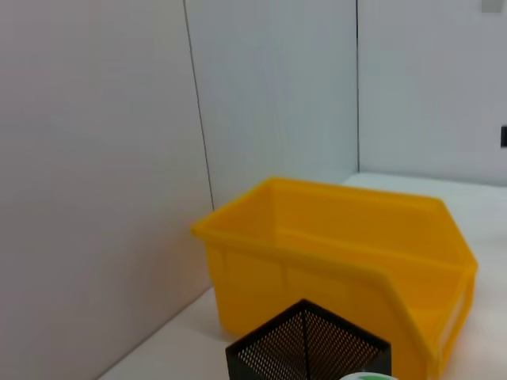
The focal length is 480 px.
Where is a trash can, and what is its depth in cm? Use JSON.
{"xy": [341, 270], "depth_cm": 36.2}
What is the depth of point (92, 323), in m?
0.435
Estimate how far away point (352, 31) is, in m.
0.786
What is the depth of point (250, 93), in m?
0.581
